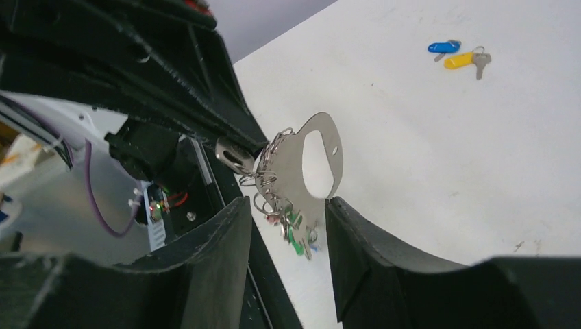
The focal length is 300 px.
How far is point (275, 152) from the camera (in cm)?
18.0
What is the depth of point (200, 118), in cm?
16.0
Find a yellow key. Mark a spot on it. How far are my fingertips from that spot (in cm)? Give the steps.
Where the fingertips would meet: pixel (288, 202), depth ~ 14.9 cm
Yellow key: pixel (458, 61), depth ~ 45.6 cm
Forward = object depth - fingertip depth = 45.6 - 14.9 = 30.7 cm
Right of the fingertips ~ 26.2 cm
Down from the fingertips ~ -18.2 cm
Total distance = sqrt(forward**2 + right**2 + down**2) = sqrt(30.7**2 + 26.2**2 + (-18.2)**2) = 44.3 cm
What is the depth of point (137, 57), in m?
0.136
